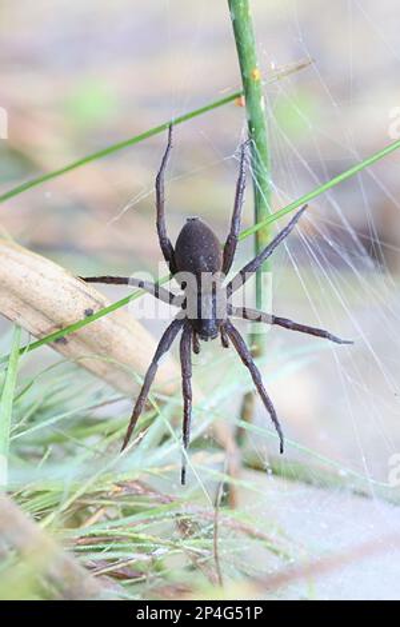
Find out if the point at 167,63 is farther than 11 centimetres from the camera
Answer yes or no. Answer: Yes.
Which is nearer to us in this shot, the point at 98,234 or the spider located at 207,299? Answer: spider located at 207,299
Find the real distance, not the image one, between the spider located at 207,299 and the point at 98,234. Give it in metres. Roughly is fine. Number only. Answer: 0.06
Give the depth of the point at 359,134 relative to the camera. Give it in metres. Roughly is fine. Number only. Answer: 0.23
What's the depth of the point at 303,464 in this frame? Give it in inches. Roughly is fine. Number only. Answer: 8
